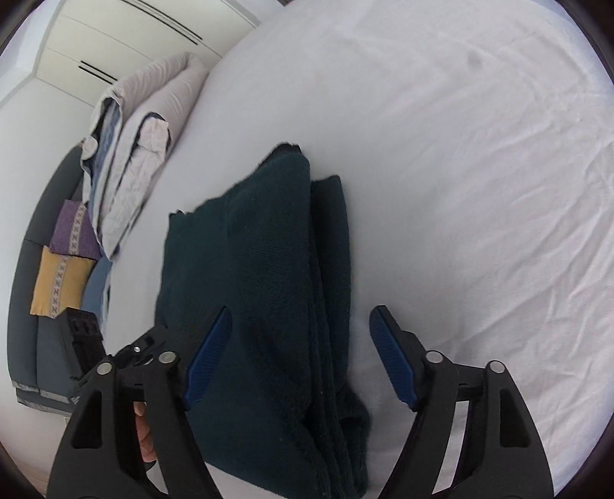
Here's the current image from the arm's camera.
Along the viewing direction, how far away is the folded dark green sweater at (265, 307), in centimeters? 13.6 centimeters.
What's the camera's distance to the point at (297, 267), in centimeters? 13.9 centimeters.
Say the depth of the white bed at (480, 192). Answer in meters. 0.105 meters.
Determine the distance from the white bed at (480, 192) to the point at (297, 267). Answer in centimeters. 11.7 centimeters.
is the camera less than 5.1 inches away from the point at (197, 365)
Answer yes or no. Yes.
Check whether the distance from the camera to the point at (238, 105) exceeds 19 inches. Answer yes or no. No.
